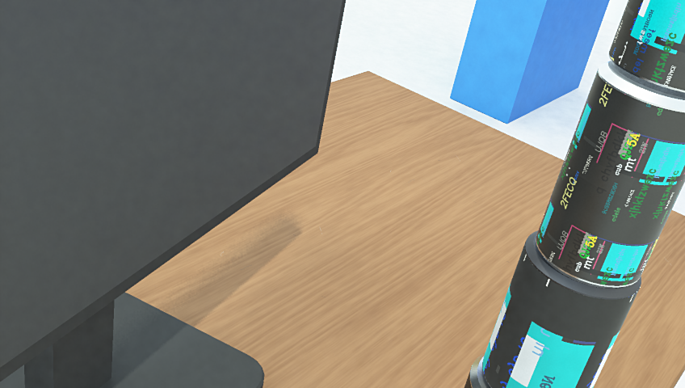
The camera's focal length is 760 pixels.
- farther from camera (the surface at (207,339) vs the can located at (615,183)): The surface at (207,339).
- the surface at (113,271) observed depth: 19.0 inches.
- camera range to the surface at (180,48): 18.0 inches.
- viewer distance to the surface at (508,381): 19.8 inches.
- range to the surface at (579,357): 18.7 inches.
- camera range to the surface at (50,338): 17.7 inches.
